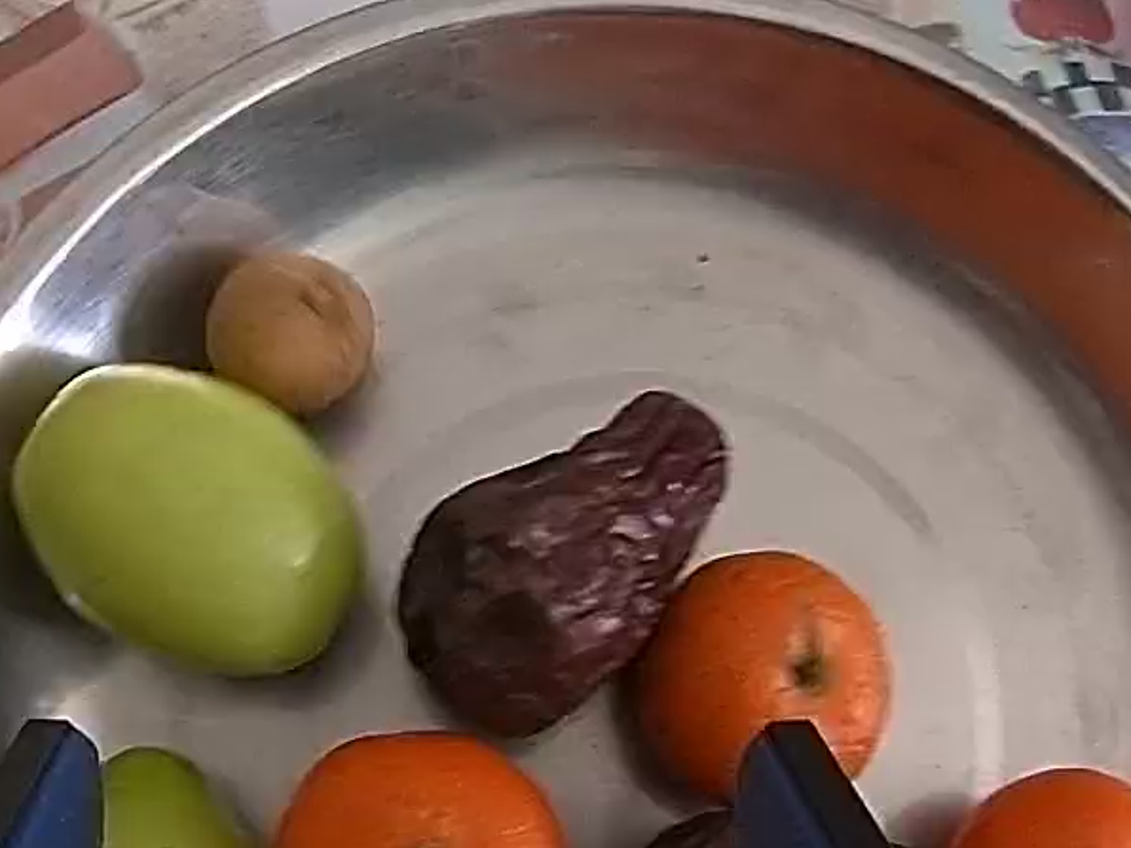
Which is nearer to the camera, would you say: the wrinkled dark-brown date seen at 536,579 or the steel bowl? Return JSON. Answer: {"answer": "wrinkled dark-brown date"}
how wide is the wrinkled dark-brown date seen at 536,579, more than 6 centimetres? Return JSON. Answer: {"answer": false}
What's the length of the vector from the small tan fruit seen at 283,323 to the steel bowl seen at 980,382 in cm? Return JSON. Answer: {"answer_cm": 11.6}
